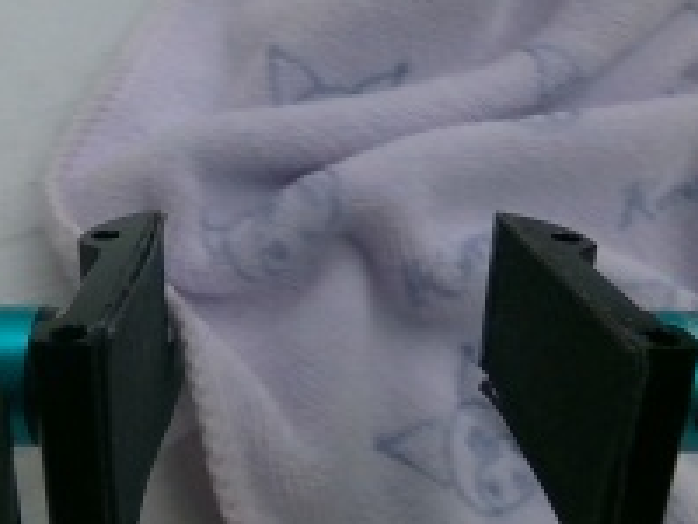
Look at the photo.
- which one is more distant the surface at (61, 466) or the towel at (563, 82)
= towel at (563, 82)
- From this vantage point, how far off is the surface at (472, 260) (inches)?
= 5
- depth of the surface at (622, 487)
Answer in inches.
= 3
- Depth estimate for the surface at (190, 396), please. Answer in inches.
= 4
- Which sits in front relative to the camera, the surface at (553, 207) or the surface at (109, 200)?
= surface at (109, 200)
